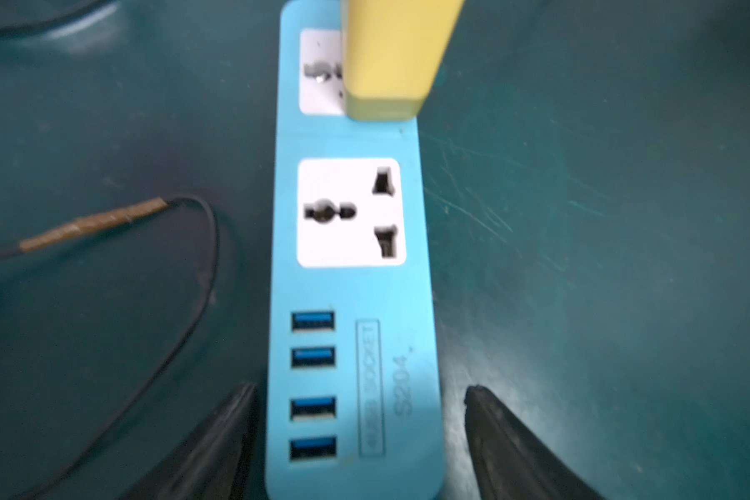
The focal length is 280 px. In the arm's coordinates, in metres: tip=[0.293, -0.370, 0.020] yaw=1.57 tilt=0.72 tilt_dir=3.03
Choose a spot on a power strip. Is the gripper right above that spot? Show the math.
Power strip: at (354, 396)
Where the gripper would land: (363, 403)
Offset right in the image: about -0.004 m
Offset up in the image: about 0.006 m
Image right, in the arm's axes = (cos(yaw), sin(yaw)) = (cos(1.57), sin(1.57)) = (0.001, 1.000)
Image up, in the arm's axes = (-sin(yaw), cos(yaw)) = (-1.000, 0.001)
Move = offset right * image right + offset up * image up = -0.004 * (0.001, 1.000) + 0.006 * (-1.000, 0.001) = (-0.006, -0.004) m
New position = tip + move = (0.293, -0.370) + (-0.006, -0.004) = (0.287, -0.374) m
Distance to move = sqrt((-0.006)^2 + (-0.004)^2) = 0.007 m
Lined up (within 0.02 m)? 0.007 < 0.02, so yes
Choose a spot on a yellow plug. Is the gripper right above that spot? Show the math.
Yellow plug: at (396, 33)
Where the gripper would land: (363, 403)
Offset right in the image: about 0.004 m
Offset up in the image: about 0.086 m
Image right, in the arm's axes = (cos(yaw), sin(yaw)) = (cos(1.57), sin(1.57)) = (0.001, 1.000)
Image up, in the arm's axes = (-sin(yaw), cos(yaw)) = (-1.000, 0.001)
Move = offset right * image right + offset up * image up = 0.004 * (0.001, 1.000) + 0.086 * (-1.000, 0.001) = (-0.086, 0.004) m
New position = tip + move = (0.293, -0.370) + (-0.086, 0.004) = (0.207, -0.366) m
Distance to move = sqrt((-0.086)^2 + 0.004^2) = 0.086 m
Lined up (within 0.02 m)? 0.086 >= 0.02, so no
